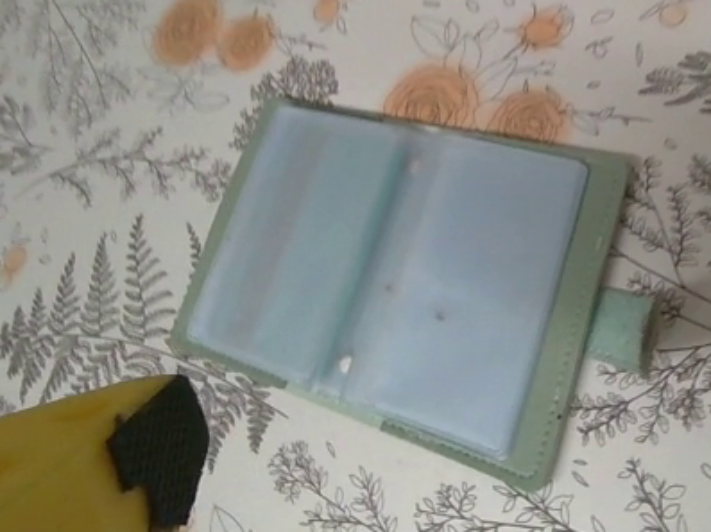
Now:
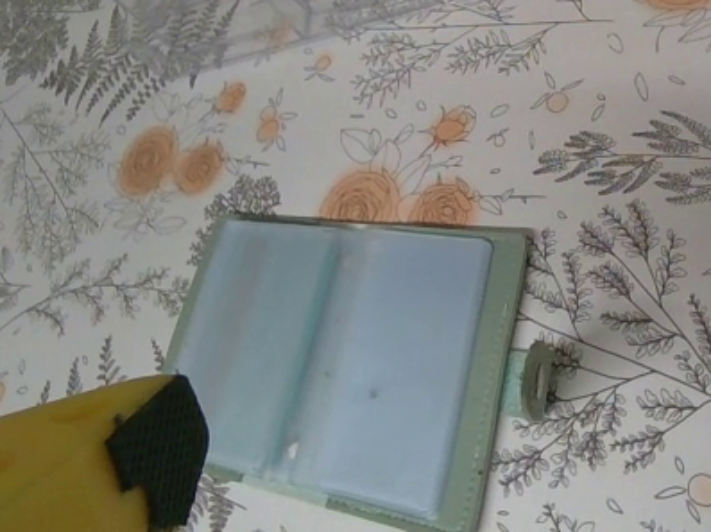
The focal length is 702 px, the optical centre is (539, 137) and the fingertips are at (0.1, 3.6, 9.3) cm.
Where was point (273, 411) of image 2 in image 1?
[324, 320]
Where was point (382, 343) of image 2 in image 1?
[453, 262]
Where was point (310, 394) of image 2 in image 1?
[368, 308]
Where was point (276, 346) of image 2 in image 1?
[330, 250]
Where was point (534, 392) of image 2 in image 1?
[651, 346]
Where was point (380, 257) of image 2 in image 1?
[455, 166]
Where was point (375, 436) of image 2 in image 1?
[440, 362]
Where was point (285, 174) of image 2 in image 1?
[345, 60]
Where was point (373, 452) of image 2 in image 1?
[437, 379]
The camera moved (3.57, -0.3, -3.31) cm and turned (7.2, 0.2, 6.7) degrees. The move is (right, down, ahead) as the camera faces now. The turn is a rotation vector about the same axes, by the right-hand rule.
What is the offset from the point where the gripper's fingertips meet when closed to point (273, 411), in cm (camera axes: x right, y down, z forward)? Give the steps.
Match in image 1: (324, 320)
Lens distortion: small
Corrected for the turn = (324, 320) rotated by (-7.2, -0.2, -6.7) degrees = (341, 444)
Shift in x = 341 − 273 = 68 px
Pixels from centre = 341 − 539 = -198 px
Depth = (focal length × move right − pixels from centre × move ahead) / shift = (702 × 3.57 − (-198) × (-3.31)) / 68 = (2506.14 − 655.38) / 68 = 1850.76 / 68 = 27.2 cm
Right of the camera ≈ -10.4 cm
Down from the camera ≈ 10.7 cm
From the fingertips = (right, down, depth) − fingertips = (-10.4, 10.7, 27.2) − (0.1, 3.6, 9.3) = (-10.5, 7.1, 17.9) cm
Between the fingers? no
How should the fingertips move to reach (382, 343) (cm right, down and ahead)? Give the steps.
Match in image 1: (453, 262)
Lens distortion: small
Corrected for the turn = (453, 262) rotated by (-7.2, -0.2, -6.7) degrees = (469, 365)
Shift in x = 469 − 382 = 87 px
Pixels from centre = 469 − 539 = -70 px
Depth = (focal length × move right − pixels from centre × move ahead) / shift = (702 × 3.57 − (-70) × (-3.31)) / 87 = (2506.14 − 231.7) / 87 = 2274.44 / 87 = 26.1 cm
Right of the camera = (x − centre x) × depth / focal length = (382 − 539) × 26.1 / 702 = -5.8 cm
Down from the camera = (y − centre y) × depth / focal length = (343 − 137) × 26.1 / 702 = 7.7 cm
From the fingertips = (right, down, depth) − fingertips = (-5.8, 7.7, 26.1) − (0.1, 3.6, 9.3) = (-5.9, 4.1, 16.8) cm
Between the fingers? no
